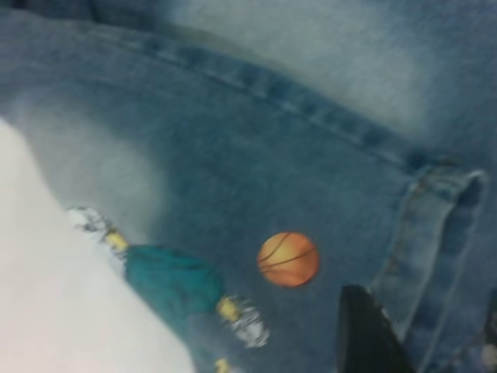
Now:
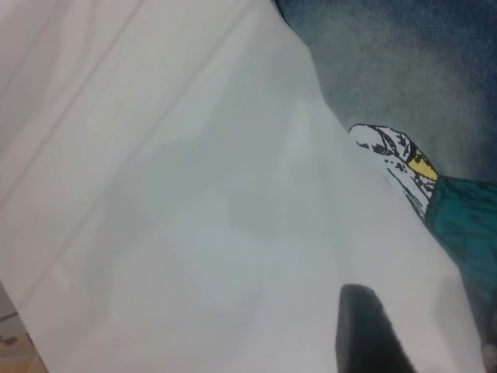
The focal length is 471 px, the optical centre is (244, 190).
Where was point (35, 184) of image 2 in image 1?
out of view
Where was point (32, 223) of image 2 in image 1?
out of view
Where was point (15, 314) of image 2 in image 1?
out of view
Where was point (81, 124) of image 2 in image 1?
out of view
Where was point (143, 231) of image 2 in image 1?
out of view
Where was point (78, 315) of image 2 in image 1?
out of view
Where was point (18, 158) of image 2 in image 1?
out of view
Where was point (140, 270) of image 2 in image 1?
out of view
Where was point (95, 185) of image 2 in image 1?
out of view
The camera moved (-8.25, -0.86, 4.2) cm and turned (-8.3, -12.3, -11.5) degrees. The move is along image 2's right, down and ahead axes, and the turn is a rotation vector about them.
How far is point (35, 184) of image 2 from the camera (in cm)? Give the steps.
Match in image 1: out of view, so can't triangulate
Estimated depth ≈ 37.6 cm
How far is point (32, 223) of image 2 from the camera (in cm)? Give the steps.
Match in image 1: out of view, so can't triangulate
Estimated depth ≈ 37.2 cm
